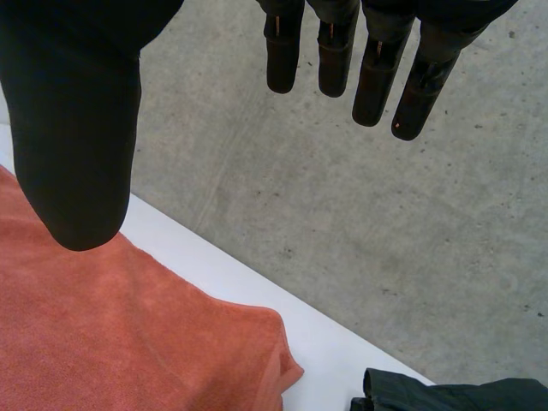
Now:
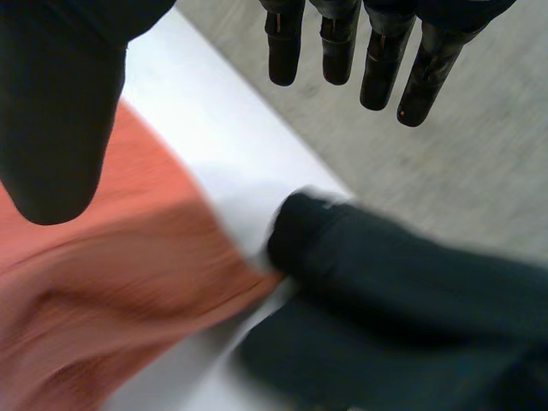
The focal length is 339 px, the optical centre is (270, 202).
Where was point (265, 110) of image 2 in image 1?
[256, 280]
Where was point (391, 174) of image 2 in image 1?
[378, 304]
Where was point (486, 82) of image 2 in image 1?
[423, 218]
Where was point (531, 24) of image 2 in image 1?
[435, 175]
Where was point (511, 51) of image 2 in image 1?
[431, 194]
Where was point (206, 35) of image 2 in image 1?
[189, 226]
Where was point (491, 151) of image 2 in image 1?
[449, 267]
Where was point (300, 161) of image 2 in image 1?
[300, 319]
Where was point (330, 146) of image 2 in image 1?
[319, 293]
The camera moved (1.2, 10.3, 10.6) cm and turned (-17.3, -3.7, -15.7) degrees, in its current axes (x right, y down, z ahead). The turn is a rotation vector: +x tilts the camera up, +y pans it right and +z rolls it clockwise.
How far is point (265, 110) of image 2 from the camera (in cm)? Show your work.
Match in image 1: (256, 280)
Lens distortion: small
Corrected for the turn = (256, 280) rotated by (17.3, 3.7, 15.7) degrees = (272, 174)
Shift in y = 174 - 110 = 64 px
Pixels from centre = 174 - 202 = -28 px
Depth = (focal length * move down - pixels from centre * move ahead) / shift = (339 * 10.3 - (-28) * 10.6) / 64 = (3491.7 - (-296.8)) / 64 = 3788.5 / 64 = 59.2 cm
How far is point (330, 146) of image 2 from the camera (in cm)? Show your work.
Match in image 1: (319, 293)
Lens distortion: small
Corrected for the turn = (319, 293) rotated by (17.3, 3.7, 15.7) degrees = (327, 203)
Shift in y = 203 - 146 = 57 px
Pixels from centre = 203 - 202 = 1 px
Depth = (focal length * move down - pixels from centre * move ahead) / shift = (339 * 10.3 - 1 * 10.6) / 57 = (3491.7 - 10.6) / 57 = 3481.1 / 57 = 61.1 cm
